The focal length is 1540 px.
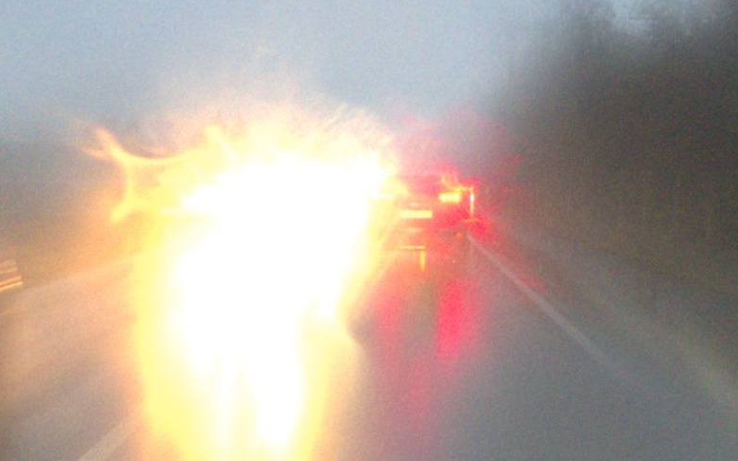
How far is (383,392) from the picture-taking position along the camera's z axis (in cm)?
2461

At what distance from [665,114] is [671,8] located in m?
5.87

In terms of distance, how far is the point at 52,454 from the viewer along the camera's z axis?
8112 millimetres

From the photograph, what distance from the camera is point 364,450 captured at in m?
8.59

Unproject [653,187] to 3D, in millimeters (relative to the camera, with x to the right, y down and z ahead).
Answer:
(8475, -1204, 45335)

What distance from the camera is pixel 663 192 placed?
149 ft

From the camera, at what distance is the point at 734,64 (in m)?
33.8

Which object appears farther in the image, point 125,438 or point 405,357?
point 405,357

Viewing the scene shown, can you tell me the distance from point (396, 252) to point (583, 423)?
15282mm

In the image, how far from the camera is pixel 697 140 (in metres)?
39.7

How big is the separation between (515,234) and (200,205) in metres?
14.4

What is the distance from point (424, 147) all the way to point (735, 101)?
11.4 metres

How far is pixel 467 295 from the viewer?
2471 cm

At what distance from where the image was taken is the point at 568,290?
69.0 feet

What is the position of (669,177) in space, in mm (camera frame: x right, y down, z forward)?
(8972, -1523, 45572)

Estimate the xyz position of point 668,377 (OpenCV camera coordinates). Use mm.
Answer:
(2412, 1134, 12339)

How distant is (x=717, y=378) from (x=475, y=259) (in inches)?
481

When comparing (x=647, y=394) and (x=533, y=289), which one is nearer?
(x=647, y=394)

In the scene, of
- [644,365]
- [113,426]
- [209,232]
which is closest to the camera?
[113,426]

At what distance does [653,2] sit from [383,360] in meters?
25.5

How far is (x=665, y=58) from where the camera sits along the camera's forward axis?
1711 inches

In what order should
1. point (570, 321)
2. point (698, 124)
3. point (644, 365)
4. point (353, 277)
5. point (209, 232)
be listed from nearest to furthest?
point (644, 365), point (570, 321), point (353, 277), point (209, 232), point (698, 124)
